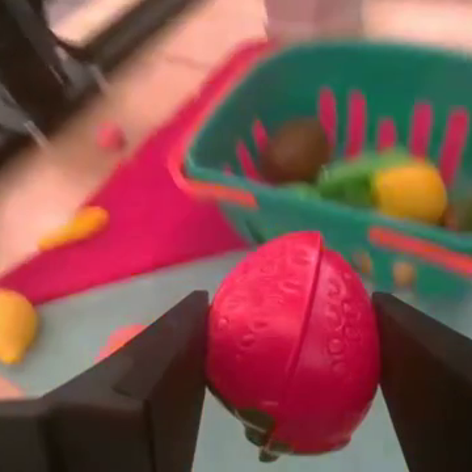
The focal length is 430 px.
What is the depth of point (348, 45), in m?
0.32
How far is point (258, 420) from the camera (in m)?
0.08
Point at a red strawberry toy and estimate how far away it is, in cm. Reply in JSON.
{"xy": [293, 340], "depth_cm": 8.3}
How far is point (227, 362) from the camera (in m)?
0.09
